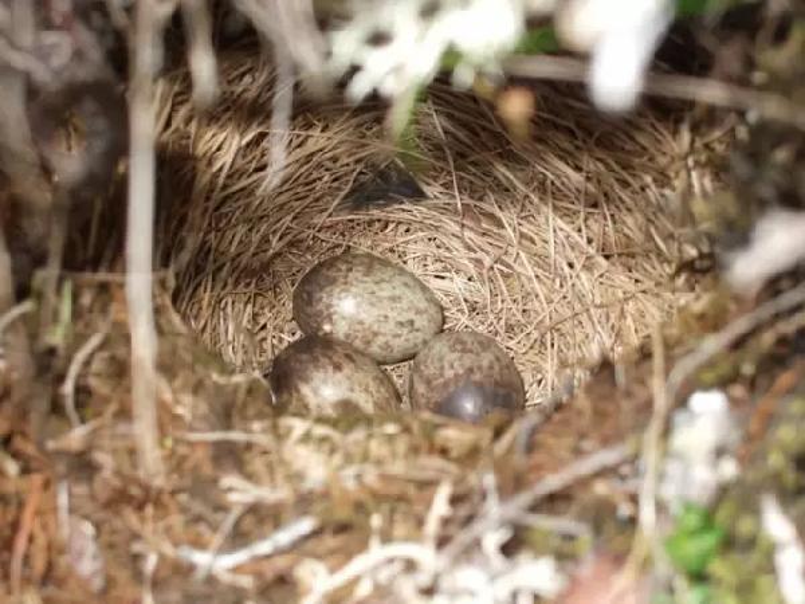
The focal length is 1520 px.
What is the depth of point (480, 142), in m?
0.222
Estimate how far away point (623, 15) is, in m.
0.153
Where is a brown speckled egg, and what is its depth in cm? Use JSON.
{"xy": [368, 306], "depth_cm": 22.6}
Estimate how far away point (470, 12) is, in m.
0.160
